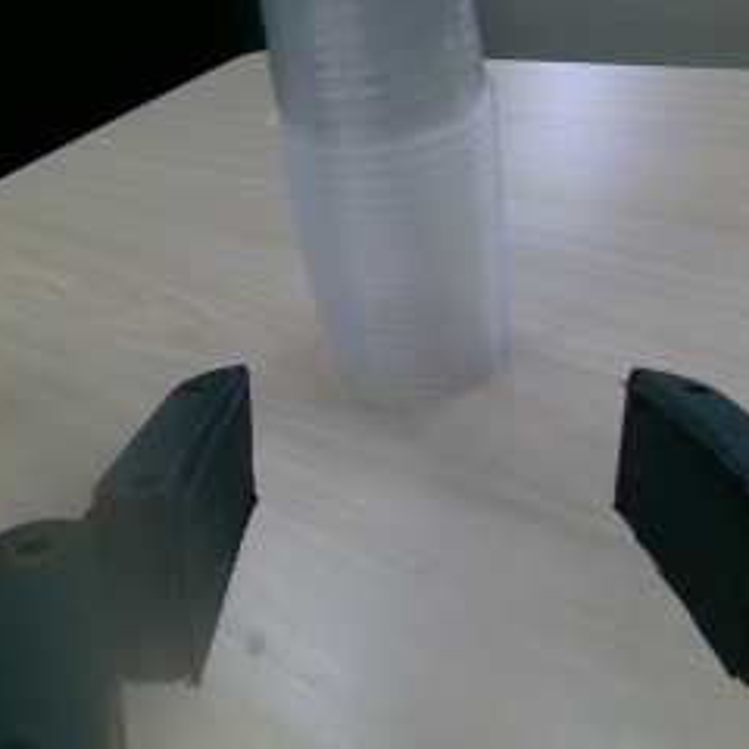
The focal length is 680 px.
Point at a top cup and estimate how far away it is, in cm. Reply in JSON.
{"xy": [376, 60], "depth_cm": 17.3}
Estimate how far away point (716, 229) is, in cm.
29.9
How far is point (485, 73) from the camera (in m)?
0.19
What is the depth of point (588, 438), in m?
0.22
